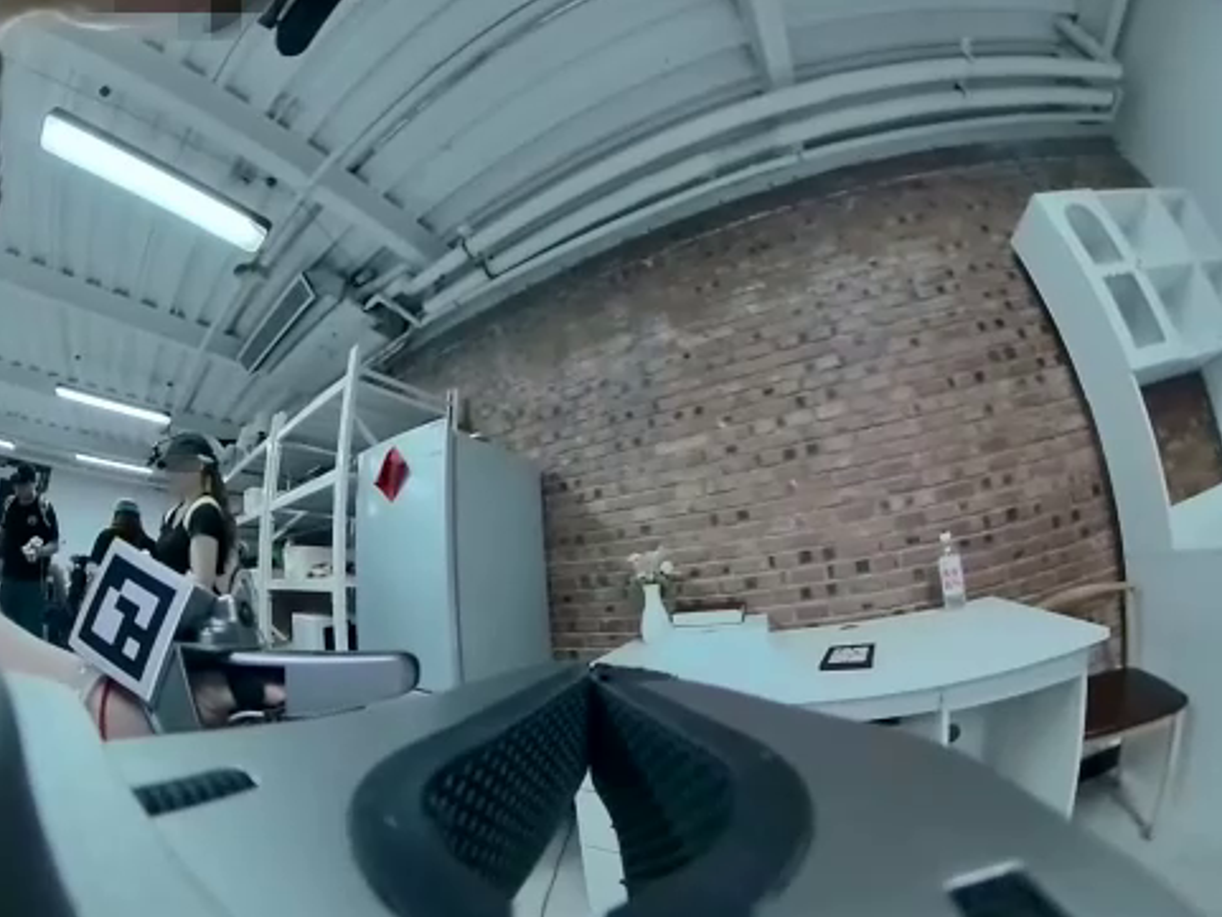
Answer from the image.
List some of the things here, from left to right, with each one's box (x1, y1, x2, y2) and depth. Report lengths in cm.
1. white metal rack: [226, 348, 457, 650], 221.9 cm
2. white box: [285, 544, 333, 579], 147.1 cm
3. white box: [292, 612, 333, 653], 139.0 cm
4. white refrigerator: [356, 422, 551, 691], 110.9 cm
5. white flower vase: [640, 582, 673, 643], 122.9 cm
6. black picture frame: [818, 643, 876, 671], 68.7 cm

